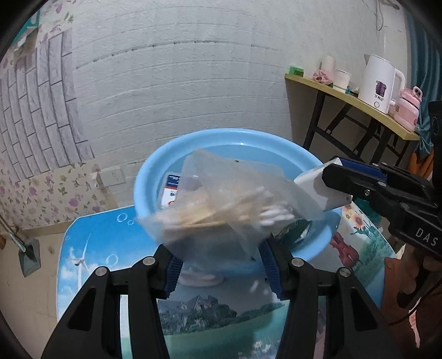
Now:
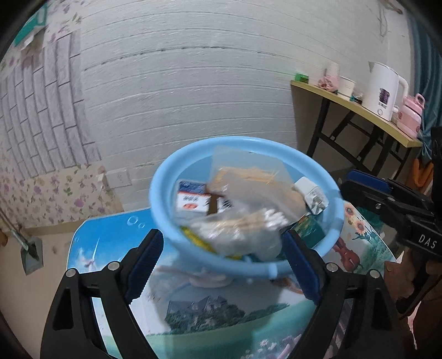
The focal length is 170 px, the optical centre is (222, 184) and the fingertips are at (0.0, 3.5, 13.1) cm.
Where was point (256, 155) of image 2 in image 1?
[247, 147]
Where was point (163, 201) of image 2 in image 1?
[148, 195]
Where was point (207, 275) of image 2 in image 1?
[196, 273]
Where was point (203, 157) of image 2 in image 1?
[192, 150]
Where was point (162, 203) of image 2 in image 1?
[147, 198]
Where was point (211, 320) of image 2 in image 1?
[201, 321]
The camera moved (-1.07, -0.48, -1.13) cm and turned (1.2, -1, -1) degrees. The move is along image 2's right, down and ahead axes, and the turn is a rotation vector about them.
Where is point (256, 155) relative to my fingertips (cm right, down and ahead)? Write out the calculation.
Match in image 1: (247, 147)
Lens distortion: small
Corrected for the turn = (247, 147) rotated by (-1.2, 1, 1) degrees = (251, 151)
Disparity in x = 251 - 256 = -5 px, too small to triangulate
Depth ≈ 30.6 cm
Right of the camera ≈ 6.4 cm
Down from the camera ≈ -5.5 cm
From the fingertips = (right, down, depth) - fingertips = (6.4, -5.5, 30.6) - (0.0, 3.5, 13.1) = (6.4, -9.0, 17.5) cm
Between the fingers? no
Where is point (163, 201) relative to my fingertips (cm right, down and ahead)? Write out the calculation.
Match in image 1: (148, 195)
Lens distortion: too large to triangulate
Depth ≈ 18.7 cm
Right of the camera ≈ -6.7 cm
Down from the camera ≈ 1.9 cm
From the fingertips = (right, down, depth) - fingertips = (-6.7, 1.9, 18.7) - (0.0, 3.5, 13.1) = (-6.7, -1.6, 5.6) cm
Between the fingers? no
